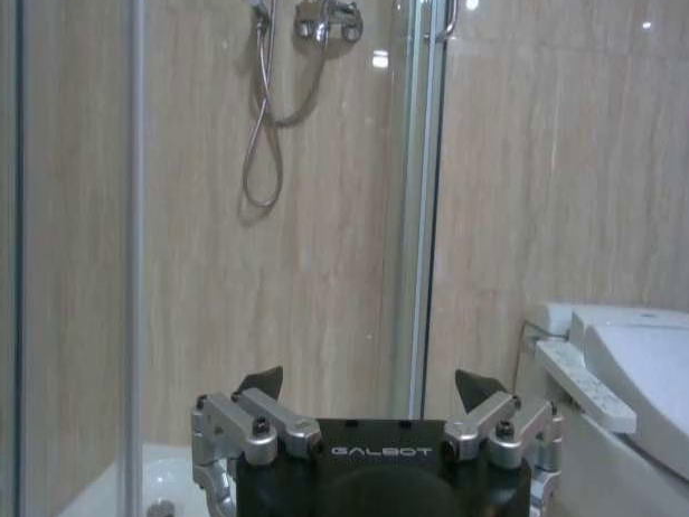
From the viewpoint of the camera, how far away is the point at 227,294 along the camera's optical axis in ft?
3.712

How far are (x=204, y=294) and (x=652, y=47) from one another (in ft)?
5.051

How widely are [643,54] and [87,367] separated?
178.4 centimetres

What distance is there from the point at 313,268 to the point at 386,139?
37.9 centimetres

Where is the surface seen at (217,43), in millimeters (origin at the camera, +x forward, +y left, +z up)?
(1119, 388, 496)

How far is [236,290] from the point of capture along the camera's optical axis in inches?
44.57

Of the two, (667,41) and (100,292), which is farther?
(667,41)

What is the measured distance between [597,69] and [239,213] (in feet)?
3.901

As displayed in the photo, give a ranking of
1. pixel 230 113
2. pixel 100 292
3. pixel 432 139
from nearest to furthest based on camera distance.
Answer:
pixel 432 139
pixel 100 292
pixel 230 113

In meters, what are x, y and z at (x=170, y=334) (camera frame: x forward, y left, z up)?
(1.126, 0.533, -0.173)

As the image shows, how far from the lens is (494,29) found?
3.733ft

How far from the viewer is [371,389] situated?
1.144 m

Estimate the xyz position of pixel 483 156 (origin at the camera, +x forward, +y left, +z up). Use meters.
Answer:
(1.147, -0.445, 0.246)

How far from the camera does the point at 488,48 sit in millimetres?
1139

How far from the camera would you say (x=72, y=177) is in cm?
87.6

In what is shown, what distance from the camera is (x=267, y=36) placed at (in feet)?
3.679

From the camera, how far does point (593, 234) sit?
115.6cm

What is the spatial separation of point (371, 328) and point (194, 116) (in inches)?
28.89

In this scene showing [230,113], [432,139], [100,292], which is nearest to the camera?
[432,139]

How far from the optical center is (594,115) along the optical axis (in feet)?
3.765

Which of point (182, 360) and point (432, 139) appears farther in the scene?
point (182, 360)

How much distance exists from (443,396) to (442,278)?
0.289 meters
